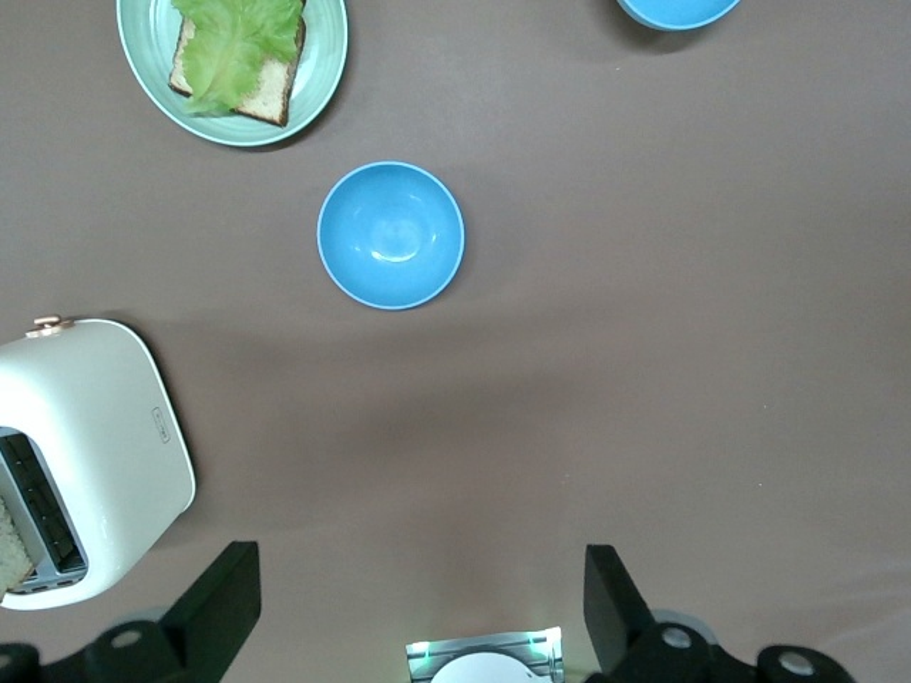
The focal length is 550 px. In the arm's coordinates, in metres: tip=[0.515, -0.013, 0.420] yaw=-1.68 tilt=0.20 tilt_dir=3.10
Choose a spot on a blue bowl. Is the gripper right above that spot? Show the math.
Blue bowl: pixel (390, 228)
Spot straight below the gripper: (442, 290)
Error right in the picture ~ -0.049 m
Error up in the picture ~ 0.065 m
Picture right, in the arm's axes = (cos(yaw), sin(yaw)) = (cos(-1.68), sin(-1.68)) = (-0.109, -0.994)
Picture up, in the arm's axes = (-sin(yaw), cos(yaw)) = (0.994, -0.109)
Move = error right * picture right + error up * picture up = -0.049 * (-0.109, -0.994) + 0.065 * (0.994, -0.109) = (0.070, 0.042) m
Goal = tip + move = (0.515, -0.013) + (0.070, 0.042) = (0.585, 0.029) m
Length of the move = sqrt(0.070**2 + 0.042**2) = 0.082 m
Lined up (within 0.02 m)? 0.082 >= 0.02, so no
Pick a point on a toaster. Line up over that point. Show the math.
Toaster: pixel (96, 470)
Spot straight below the gripper: (442, 290)
Error right in the picture ~ -0.295 m
Error up in the picture ~ -0.118 m
Picture right, in the arm's axes = (cos(yaw), sin(yaw)) = (cos(-1.68), sin(-1.68)) = (-0.109, -0.994)
Picture up, in the arm's axes = (-sin(yaw), cos(yaw)) = (0.994, -0.109)
Move = error right * picture right + error up * picture up = -0.295 * (-0.109, -0.994) + (-0.118) * (0.994, -0.109) = (-0.085, 0.306) m
Goal = tip + move = (0.515, -0.013) + (-0.085, 0.306) = (0.430, 0.293) m
Length of the move = sqrt((-0.085)**2 + 0.306**2) = 0.318 m
Already lined up (within 0.02 m)? 0.318 >= 0.02, so no
